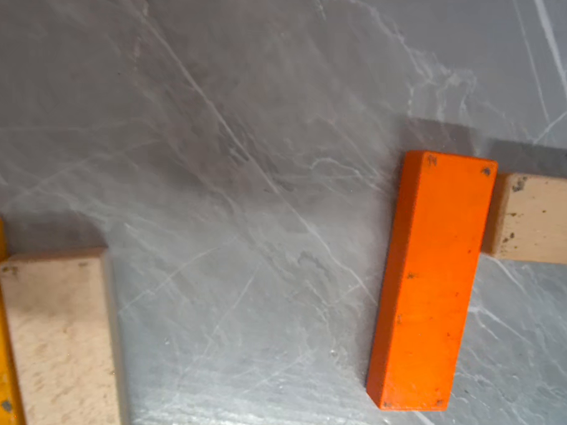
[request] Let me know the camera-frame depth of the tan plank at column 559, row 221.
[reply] 15.4 cm
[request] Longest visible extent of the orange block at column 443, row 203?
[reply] 8.9 cm
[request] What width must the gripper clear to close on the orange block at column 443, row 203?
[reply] 3.2 cm
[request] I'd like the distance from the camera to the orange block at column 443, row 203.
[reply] 14.5 cm
